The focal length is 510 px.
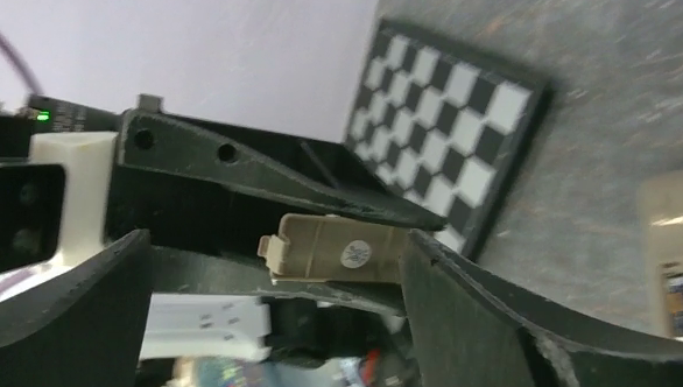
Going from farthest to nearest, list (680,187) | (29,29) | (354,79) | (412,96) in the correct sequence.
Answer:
(354,79), (29,29), (412,96), (680,187)

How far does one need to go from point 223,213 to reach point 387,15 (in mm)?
547

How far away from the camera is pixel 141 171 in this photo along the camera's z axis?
0.199m

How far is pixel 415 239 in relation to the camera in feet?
0.456

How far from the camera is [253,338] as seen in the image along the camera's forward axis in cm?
54.3

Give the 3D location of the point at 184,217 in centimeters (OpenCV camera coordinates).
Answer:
(-6.8, 1.0, 21.1)

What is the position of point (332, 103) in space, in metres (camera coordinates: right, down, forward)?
(-0.016, -0.150, 0.840)

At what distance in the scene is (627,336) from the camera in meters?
0.079

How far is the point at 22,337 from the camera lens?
69 millimetres

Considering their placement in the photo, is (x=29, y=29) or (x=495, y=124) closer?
(x=495, y=124)

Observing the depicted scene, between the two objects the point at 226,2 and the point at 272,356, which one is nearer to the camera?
the point at 272,356

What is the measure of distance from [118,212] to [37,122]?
8.1 cm

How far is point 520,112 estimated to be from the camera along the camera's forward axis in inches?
16.94

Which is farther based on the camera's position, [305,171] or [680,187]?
[680,187]

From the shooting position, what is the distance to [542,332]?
0.079 meters

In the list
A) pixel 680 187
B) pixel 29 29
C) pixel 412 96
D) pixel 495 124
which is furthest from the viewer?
pixel 29 29

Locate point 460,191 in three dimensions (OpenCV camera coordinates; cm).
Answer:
(11.0, -0.2, 48.7)

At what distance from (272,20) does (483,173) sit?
0.446 meters

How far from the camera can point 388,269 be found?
181mm

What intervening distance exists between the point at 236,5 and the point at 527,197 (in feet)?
1.663

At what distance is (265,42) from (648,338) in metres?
0.747

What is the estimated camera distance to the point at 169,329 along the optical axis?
517mm

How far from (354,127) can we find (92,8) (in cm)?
40.0
